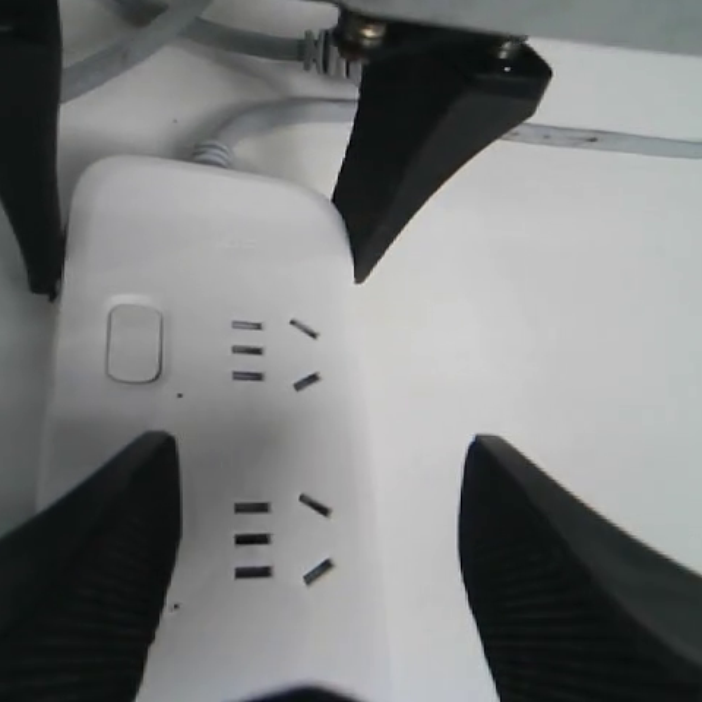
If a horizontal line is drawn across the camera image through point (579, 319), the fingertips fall below it.
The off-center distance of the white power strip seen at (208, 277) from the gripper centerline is 2.4 cm to the left.
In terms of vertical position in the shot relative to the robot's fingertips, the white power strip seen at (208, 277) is further up.
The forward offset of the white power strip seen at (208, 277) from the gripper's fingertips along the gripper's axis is 5.4 cm.
